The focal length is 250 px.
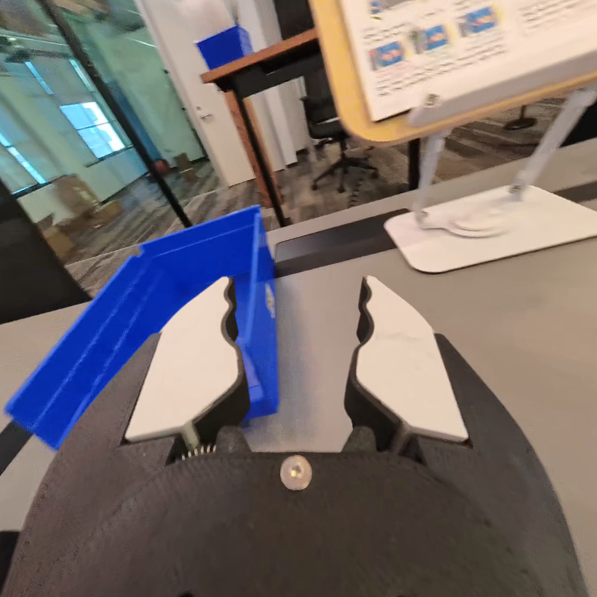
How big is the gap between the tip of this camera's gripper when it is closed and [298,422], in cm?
15.2

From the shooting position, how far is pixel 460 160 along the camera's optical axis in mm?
2250

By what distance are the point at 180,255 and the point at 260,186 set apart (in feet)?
7.753

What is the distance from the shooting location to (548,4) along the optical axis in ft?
0.747

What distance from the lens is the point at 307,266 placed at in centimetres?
41.0

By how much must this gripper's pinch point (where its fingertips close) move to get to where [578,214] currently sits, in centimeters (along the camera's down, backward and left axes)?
(-9.6, -17.4, -35.4)

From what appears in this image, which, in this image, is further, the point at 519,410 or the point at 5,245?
the point at 5,245

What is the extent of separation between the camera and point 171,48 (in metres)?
2.840

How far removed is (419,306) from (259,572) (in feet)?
0.952

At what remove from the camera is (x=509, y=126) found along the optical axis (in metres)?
2.431

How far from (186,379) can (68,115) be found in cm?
689.4

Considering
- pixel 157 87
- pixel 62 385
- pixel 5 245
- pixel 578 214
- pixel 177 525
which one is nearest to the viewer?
pixel 177 525

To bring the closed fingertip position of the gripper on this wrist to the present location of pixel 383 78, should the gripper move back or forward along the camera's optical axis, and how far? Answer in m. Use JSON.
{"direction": "forward", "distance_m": 0.109}

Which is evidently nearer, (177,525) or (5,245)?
(177,525)

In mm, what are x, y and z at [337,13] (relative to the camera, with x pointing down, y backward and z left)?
(-301, -264, -41)

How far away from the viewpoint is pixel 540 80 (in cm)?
22.2

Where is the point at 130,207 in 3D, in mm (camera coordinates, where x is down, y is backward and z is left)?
(-1707, -4701, 3149)

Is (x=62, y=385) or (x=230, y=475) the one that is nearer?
(x=230, y=475)

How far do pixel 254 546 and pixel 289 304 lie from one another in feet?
1.037

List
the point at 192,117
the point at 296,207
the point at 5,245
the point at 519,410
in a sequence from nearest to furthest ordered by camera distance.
the point at 519,410 → the point at 5,245 → the point at 296,207 → the point at 192,117

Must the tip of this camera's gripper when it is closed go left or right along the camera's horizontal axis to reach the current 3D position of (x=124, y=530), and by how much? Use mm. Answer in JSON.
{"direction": "left", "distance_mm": 29}

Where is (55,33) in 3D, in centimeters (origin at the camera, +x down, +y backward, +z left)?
(-370.2, -350.2, 340.2)

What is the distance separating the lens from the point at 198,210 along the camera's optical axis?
341.4 cm

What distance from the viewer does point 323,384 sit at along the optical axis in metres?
0.251

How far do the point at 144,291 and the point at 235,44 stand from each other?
4.458 ft

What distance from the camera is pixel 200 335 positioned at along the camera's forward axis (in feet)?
0.285

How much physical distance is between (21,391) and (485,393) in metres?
0.325
